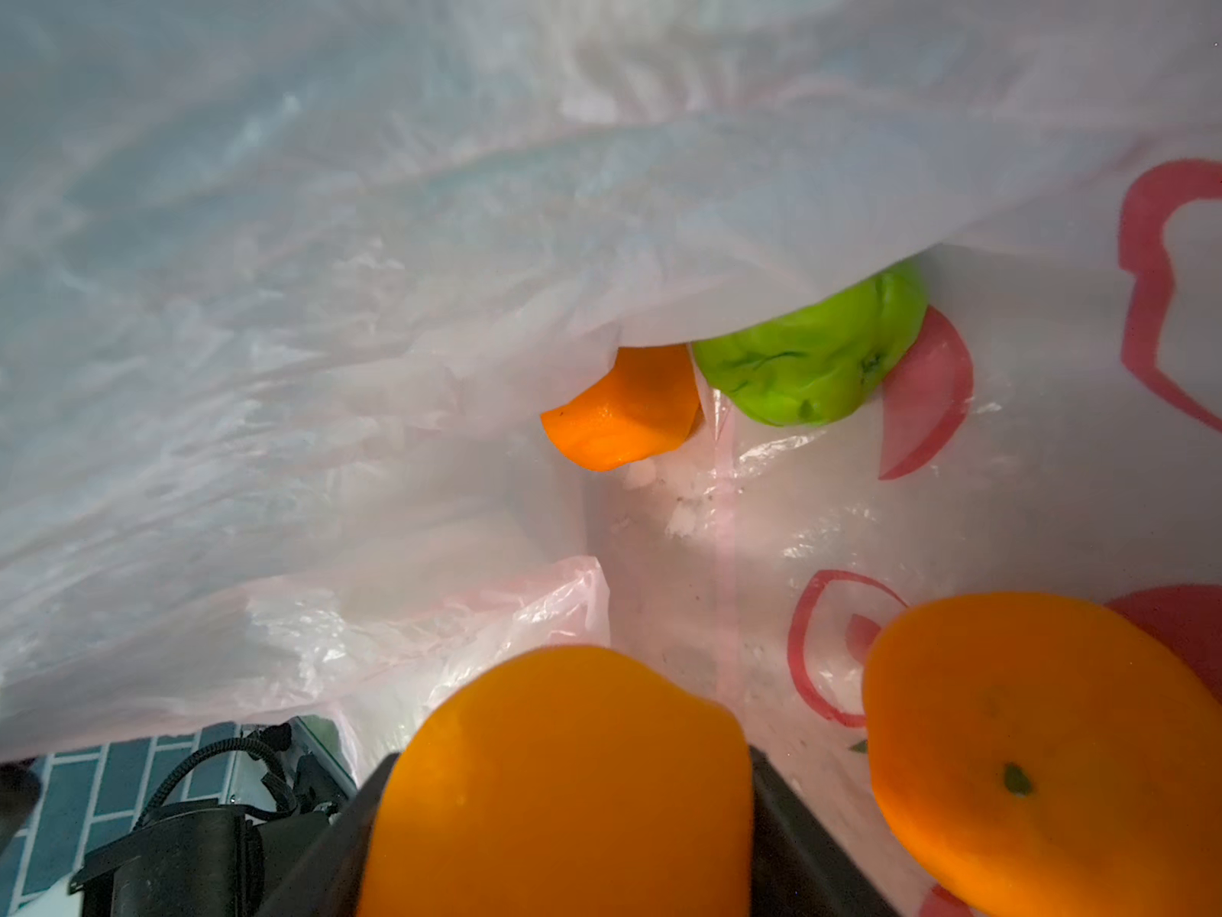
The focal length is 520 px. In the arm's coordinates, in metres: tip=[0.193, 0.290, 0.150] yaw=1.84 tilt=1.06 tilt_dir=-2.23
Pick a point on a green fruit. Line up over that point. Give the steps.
Green fruit: pixel (809, 358)
Going straight down, the gripper lands at: (841, 716)
Error right in the picture ≈ 0.024 m, after correcting for the viewing angle (in raw pixels, the point is left of the landing spot)
Error up in the picture ≈ 0.106 m
Picture right, in the arm's axes = (cos(yaw), sin(yaw)) = (cos(1.84), sin(1.84)) = (-0.266, 0.964)
Picture up, in the arm's axes = (-sin(yaw), cos(yaw)) = (-0.964, -0.266)
Move = error right · picture right + error up · picture up = 0.024 · (-0.266, 0.964) + 0.106 · (-0.964, -0.266) = (-0.109, -0.005) m
Target = tip + move = (0.193, 0.290) + (-0.109, -0.005) = (0.084, 0.285) m
Length of the move = √((-0.109)² + (-0.005)²) = 0.109 m
Already lined up (within 0.02 m)? 0.109 ≥ 0.02, so no
